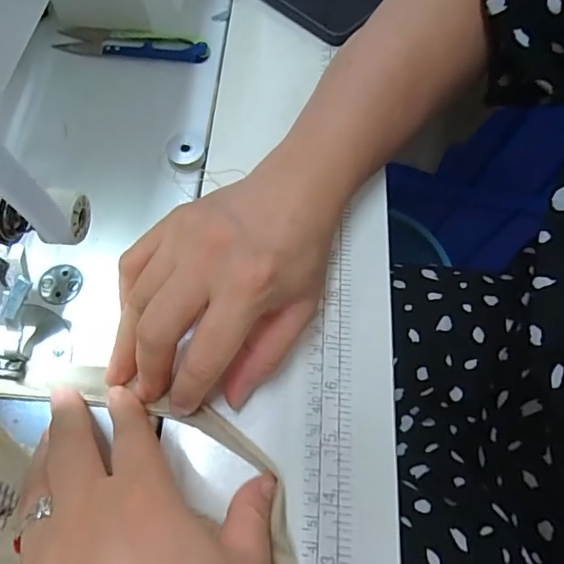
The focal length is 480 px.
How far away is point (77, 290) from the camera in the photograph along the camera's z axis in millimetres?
277

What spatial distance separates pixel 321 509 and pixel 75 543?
12.0 cm

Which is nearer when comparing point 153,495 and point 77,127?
point 153,495

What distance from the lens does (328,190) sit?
256mm

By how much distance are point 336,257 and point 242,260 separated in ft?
0.30

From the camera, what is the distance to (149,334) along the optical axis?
0.22m

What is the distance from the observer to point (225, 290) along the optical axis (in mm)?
212

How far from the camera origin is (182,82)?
1.082ft

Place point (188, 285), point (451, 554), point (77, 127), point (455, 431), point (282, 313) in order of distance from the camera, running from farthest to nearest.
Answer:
1. point (455, 431)
2. point (451, 554)
3. point (77, 127)
4. point (282, 313)
5. point (188, 285)

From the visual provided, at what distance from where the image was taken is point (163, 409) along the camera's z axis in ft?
0.83

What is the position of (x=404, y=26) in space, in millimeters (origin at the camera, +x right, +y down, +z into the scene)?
(77, -161, 285)

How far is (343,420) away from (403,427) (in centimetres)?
20.7

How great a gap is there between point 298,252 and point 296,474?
0.360ft

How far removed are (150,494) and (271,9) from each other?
351 mm

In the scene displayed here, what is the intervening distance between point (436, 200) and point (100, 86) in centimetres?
59.3

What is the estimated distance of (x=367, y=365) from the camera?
0.27 metres

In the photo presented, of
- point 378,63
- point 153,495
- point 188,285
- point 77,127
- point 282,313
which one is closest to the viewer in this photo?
point 153,495

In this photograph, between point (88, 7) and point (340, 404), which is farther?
point (88, 7)

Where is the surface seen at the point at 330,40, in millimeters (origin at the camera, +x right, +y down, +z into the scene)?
(37, -188, 351)

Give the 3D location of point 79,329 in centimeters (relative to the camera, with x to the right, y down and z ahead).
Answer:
(-11.5, 2.6, 26.8)

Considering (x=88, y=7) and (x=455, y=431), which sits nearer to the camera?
(x=88, y=7)

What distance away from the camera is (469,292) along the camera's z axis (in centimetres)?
45.1

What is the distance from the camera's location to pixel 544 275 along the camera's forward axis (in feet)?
0.84
